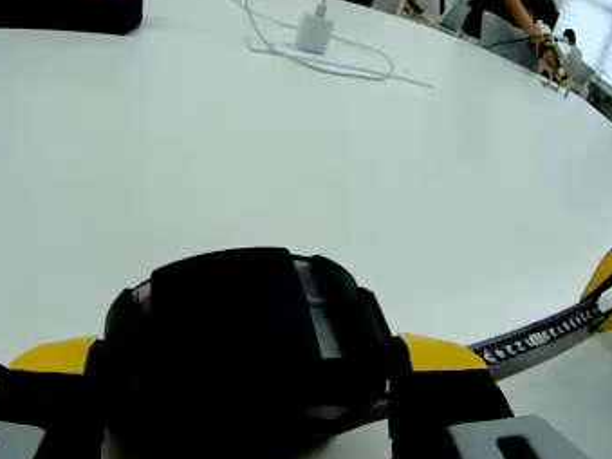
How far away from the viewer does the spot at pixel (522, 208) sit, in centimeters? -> around 35.4 centimeters
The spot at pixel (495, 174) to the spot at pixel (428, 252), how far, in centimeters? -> around 20.0 centimeters
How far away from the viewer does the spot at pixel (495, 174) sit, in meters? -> around 0.393 meters
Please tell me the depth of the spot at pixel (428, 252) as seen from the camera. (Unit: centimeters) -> around 25.8 centimeters
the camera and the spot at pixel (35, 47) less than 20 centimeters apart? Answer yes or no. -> no
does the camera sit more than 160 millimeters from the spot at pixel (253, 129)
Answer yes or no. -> yes
